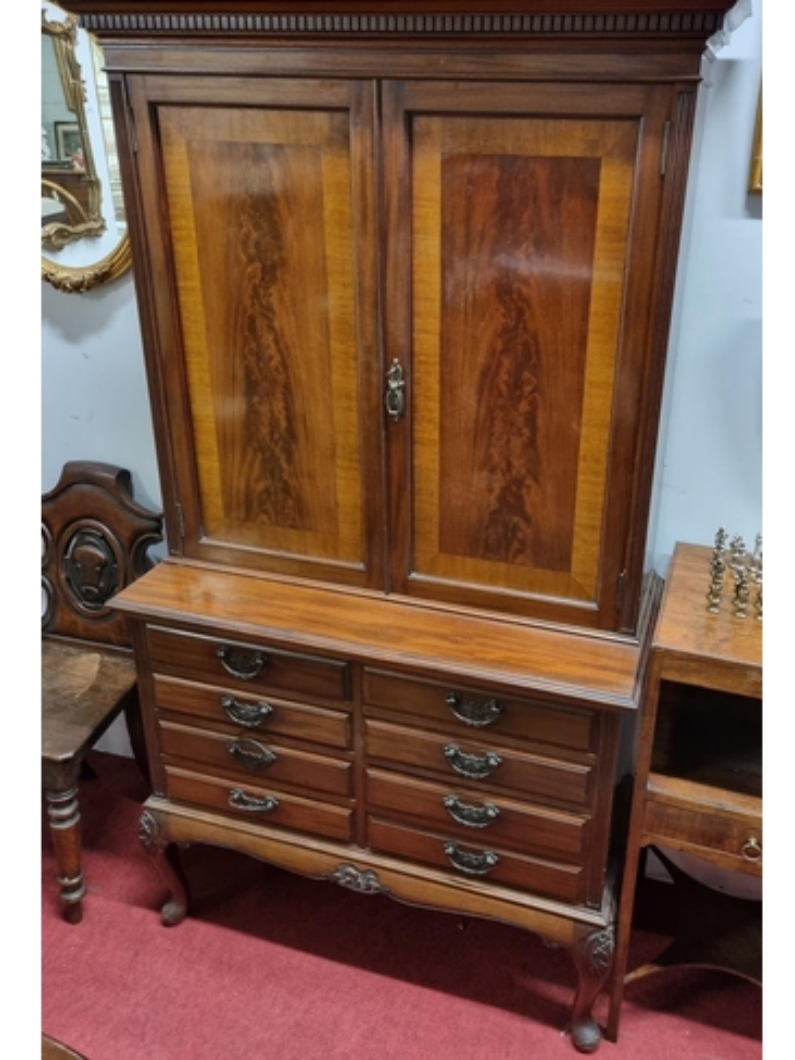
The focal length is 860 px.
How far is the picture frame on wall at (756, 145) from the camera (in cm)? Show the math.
Endpoints: (760, 79), (760, 196)
Actual size ≈ 20.8 cm
Size in pixels = 196 − 79 = 117 px
Distance = focal length × actual size / size in pixels = 860 × 20.8 / 117 = 152.9 cm
